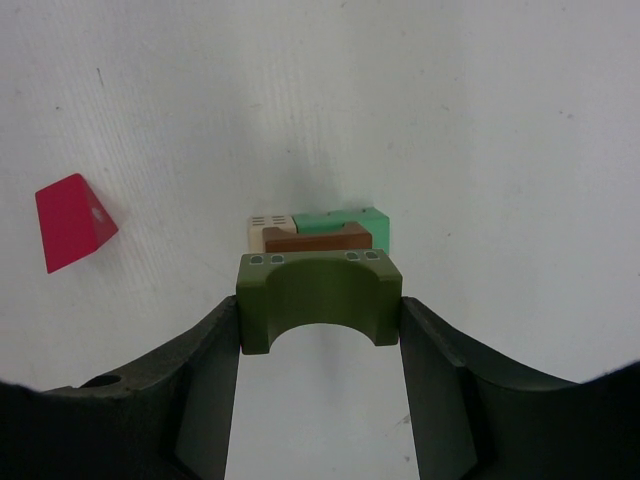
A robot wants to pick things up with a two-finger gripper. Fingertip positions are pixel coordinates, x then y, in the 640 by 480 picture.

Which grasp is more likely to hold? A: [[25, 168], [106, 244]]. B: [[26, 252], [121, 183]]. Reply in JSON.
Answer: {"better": "B", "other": "slips"}

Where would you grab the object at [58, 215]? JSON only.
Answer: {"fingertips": [[33, 237], [113, 196]]}

